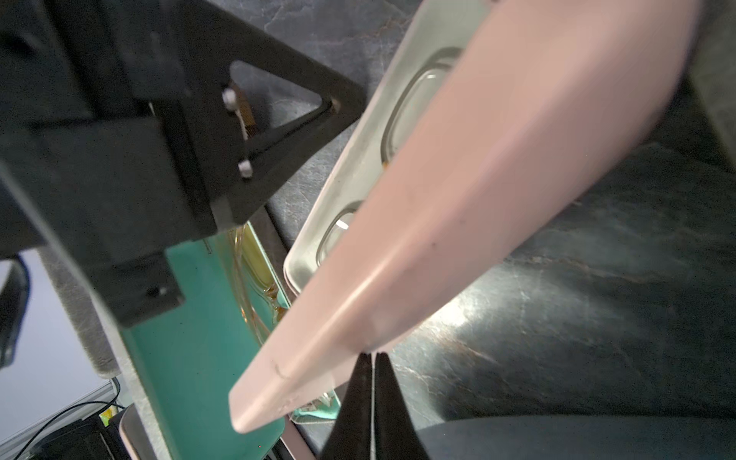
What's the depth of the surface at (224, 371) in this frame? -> 0.171 m.
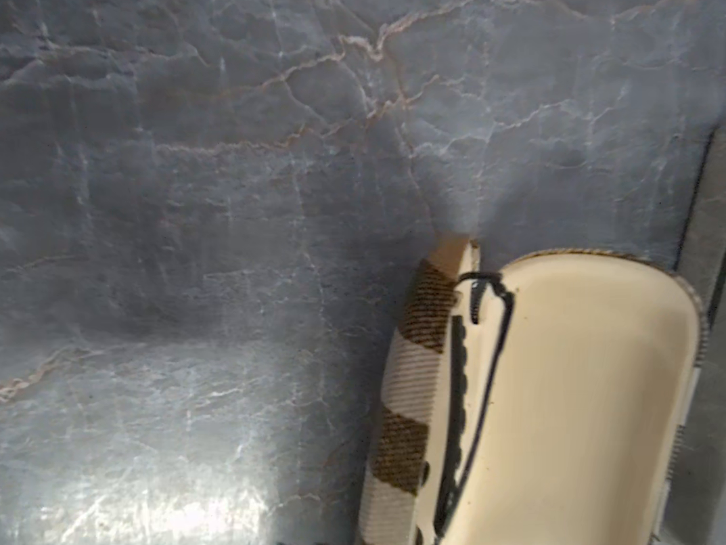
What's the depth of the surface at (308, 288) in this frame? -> 0.140 m.
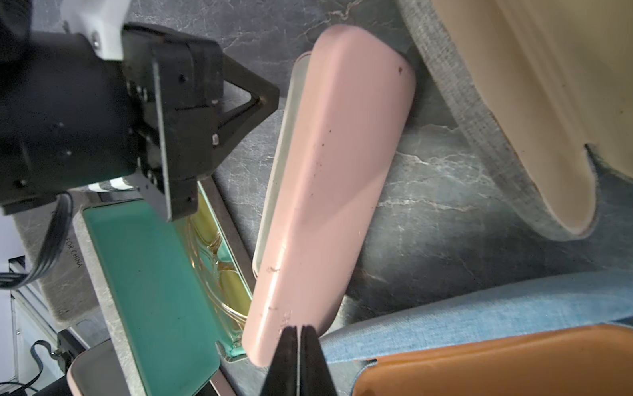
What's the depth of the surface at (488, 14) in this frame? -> 0.146 m.
